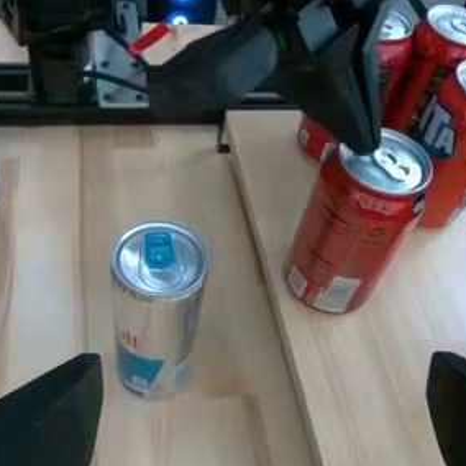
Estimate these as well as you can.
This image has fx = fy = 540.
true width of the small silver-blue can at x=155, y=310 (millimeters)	49
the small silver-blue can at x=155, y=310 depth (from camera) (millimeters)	280
